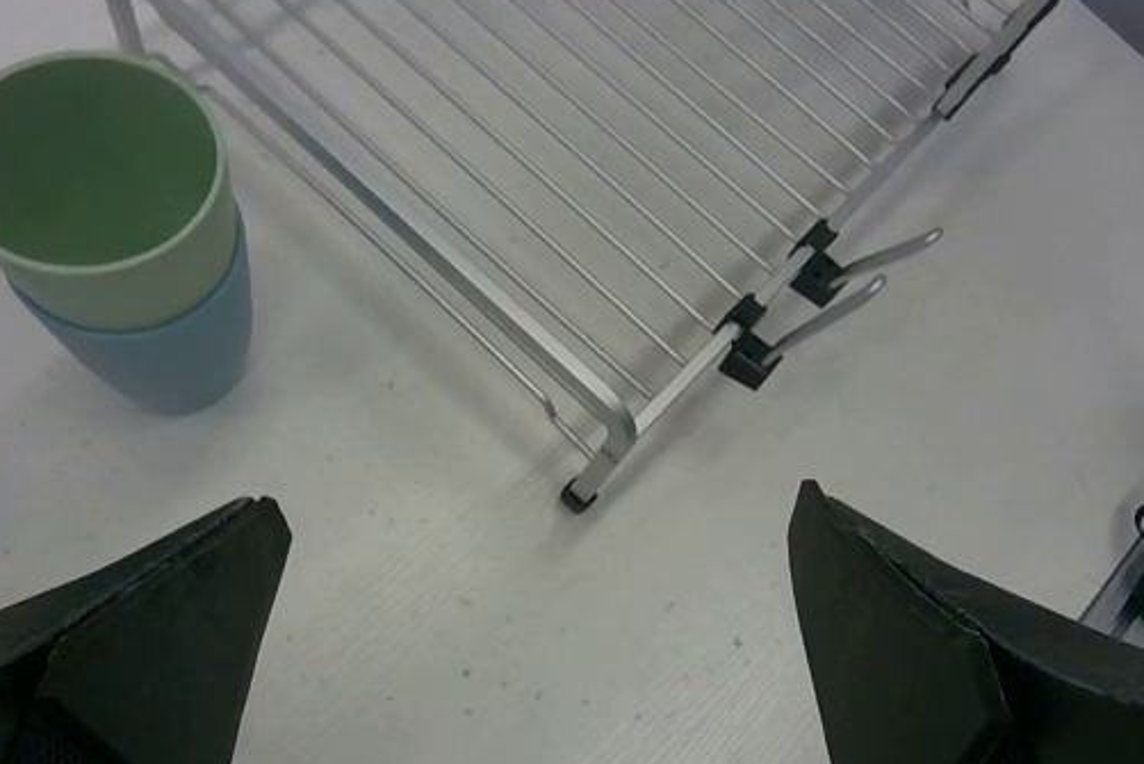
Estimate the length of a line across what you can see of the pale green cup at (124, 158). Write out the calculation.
Actual size ~ 7.9 cm
Endpoints: (7, 276), (192, 91)
Apparent size = sqrt((192 - 7)**2 + (276 - 91)**2) = 262 px
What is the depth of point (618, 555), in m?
0.409
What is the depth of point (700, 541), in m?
0.420
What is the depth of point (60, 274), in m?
0.251
